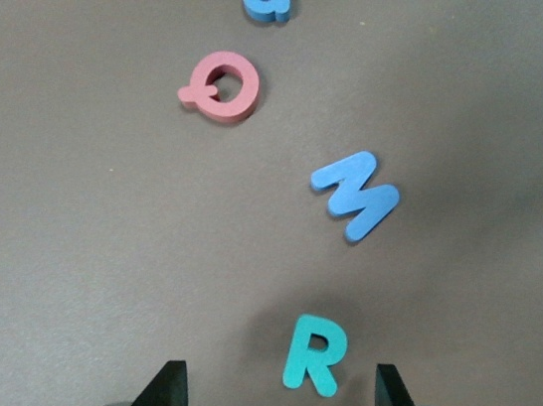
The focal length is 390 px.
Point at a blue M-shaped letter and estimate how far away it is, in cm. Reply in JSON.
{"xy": [349, 173], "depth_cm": 18.1}
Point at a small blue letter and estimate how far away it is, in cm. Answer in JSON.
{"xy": [309, 359], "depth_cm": 17.7}
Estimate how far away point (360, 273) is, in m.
0.185
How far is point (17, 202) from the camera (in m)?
0.183
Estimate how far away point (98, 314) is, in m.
0.181
